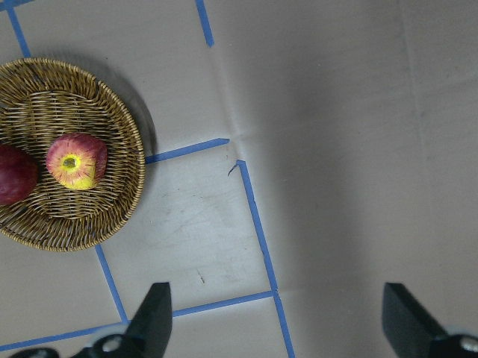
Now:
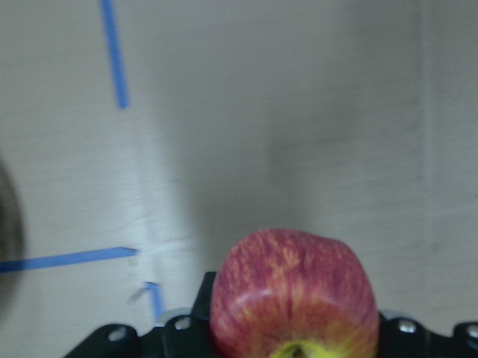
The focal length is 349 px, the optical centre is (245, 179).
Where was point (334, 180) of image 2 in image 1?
[406, 48]
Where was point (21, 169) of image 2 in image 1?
[227, 69]
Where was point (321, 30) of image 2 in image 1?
out of view
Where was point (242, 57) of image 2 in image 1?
out of view
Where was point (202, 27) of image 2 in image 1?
out of view
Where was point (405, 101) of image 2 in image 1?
out of view
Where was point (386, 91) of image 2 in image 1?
out of view
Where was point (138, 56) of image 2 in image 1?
out of view
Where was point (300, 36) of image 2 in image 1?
out of view
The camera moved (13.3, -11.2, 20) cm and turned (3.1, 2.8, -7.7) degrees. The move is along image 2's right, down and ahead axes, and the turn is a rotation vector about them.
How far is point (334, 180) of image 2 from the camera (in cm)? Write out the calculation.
Match in image 1: (406, 48)
Lens distortion: small
With the camera's turn undone = (406, 48) rotated by (-3.1, -2.8, 7.7) degrees = (397, 92)
Shift in y = 92 − 180 = -88 px
Pixels from centre = 92 − 179 = -87 px
Depth = (focal length × move down − pixels from centre × move ahead) / shift = (349 × (-11.2) − (-87) × 20) / (-88) = (-3908.8 − (-1740)) / (-88) = -2168.8 / (-88) = 24.6 cm
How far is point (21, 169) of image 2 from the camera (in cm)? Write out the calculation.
Match in image 1: (227, 69)
Lens distortion: small
With the camera's turn undone = (227, 69) rotated by (-3.1, -2.8, 7.7) degrees = (224, 87)
Shift in x = 224 − 21 = 203 px
Pixels from centre = 224 − 245 = -21 px
Depth = (focal length × move right − pixels from centre × move ahead) / shift = (349 × 13.3 − (-21) × 20) / 203 = (4641.7 − (-420)) / 203 = 5061.7 / 203 = 24.9 cm
